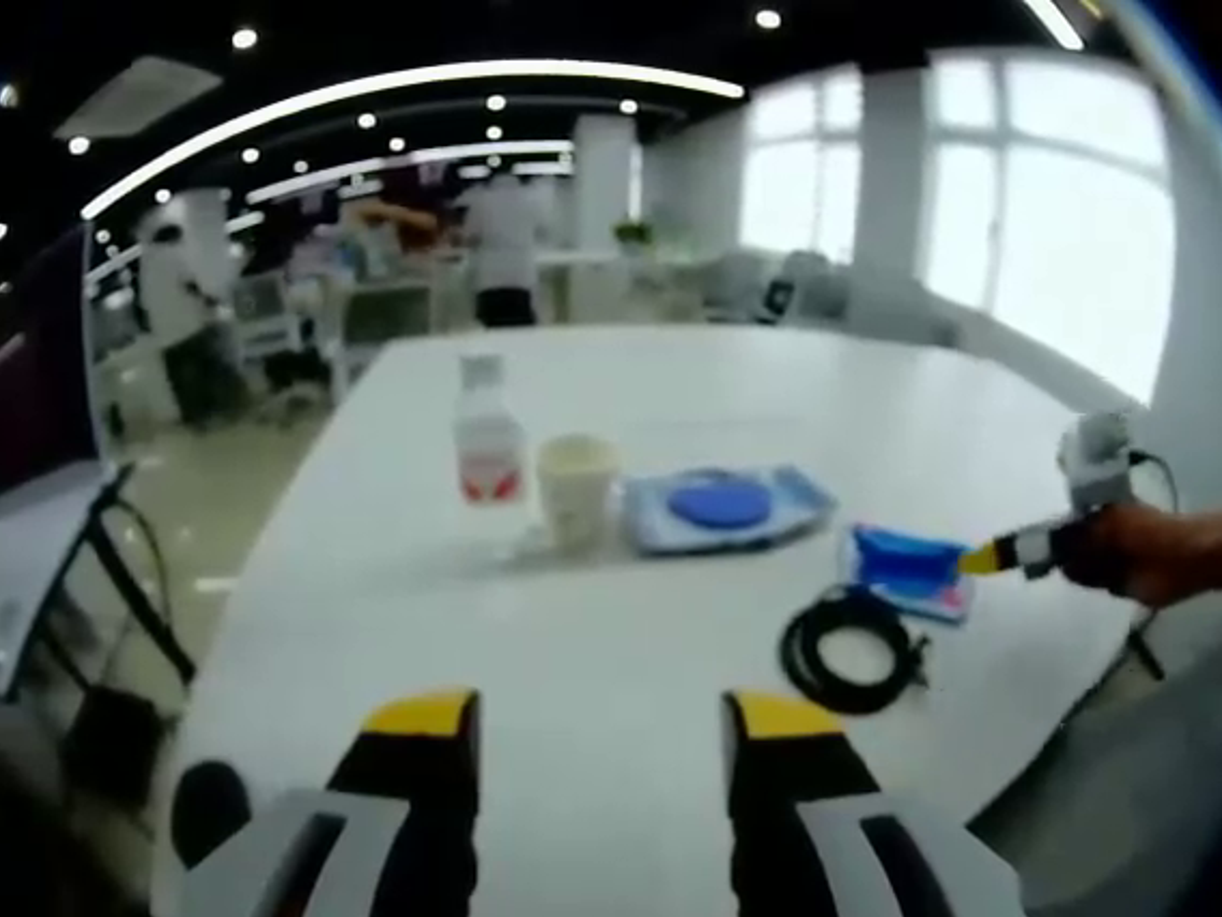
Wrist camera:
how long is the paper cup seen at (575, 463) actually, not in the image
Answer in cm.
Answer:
10.0 cm
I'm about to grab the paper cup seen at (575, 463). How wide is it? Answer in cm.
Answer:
5.5 cm
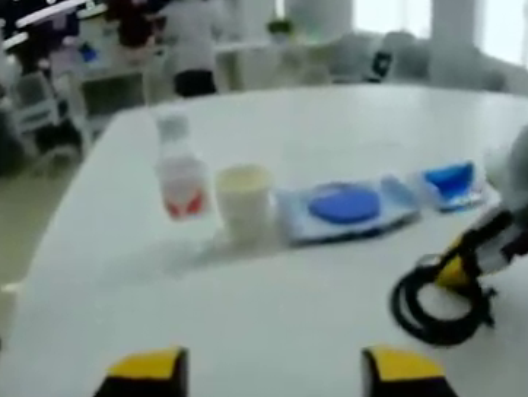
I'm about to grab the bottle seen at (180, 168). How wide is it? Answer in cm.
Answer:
5.0 cm
